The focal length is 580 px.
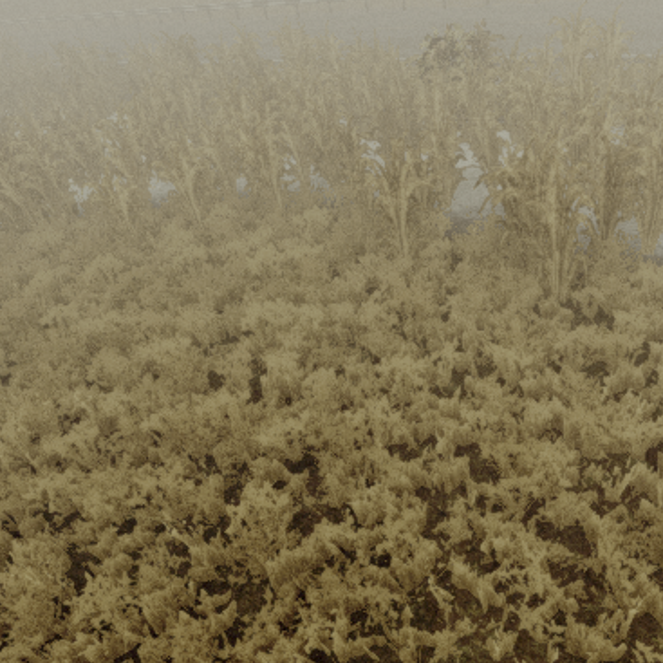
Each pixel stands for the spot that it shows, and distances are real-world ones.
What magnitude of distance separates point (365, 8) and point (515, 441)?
26325 millimetres

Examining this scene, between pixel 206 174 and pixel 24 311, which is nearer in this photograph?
pixel 24 311

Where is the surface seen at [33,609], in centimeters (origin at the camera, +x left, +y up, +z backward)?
(256, -244, -526)

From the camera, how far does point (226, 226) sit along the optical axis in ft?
34.4

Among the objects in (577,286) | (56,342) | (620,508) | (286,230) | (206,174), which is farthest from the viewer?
(206,174)

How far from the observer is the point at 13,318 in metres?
9.90

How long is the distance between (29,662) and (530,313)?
6.25 m

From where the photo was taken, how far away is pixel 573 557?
4853mm

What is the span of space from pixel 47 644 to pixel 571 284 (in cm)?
736

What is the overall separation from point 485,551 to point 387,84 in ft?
39.3

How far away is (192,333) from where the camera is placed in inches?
341

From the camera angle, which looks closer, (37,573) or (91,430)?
(37,573)

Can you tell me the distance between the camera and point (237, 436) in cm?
637

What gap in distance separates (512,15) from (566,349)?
18.3 metres

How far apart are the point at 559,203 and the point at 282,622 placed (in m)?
5.62

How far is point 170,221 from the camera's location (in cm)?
1203

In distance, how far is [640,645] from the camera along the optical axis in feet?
12.3

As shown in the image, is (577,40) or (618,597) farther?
(577,40)

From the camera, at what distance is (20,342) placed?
9.23 m

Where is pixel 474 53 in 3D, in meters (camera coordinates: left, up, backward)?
(-3.30, 6.30, -13.13)

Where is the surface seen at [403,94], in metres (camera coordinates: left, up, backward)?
(-1.67, 5.23, -12.98)

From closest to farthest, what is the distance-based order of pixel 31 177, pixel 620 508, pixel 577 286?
pixel 620 508, pixel 577 286, pixel 31 177

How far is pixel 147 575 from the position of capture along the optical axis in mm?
5357
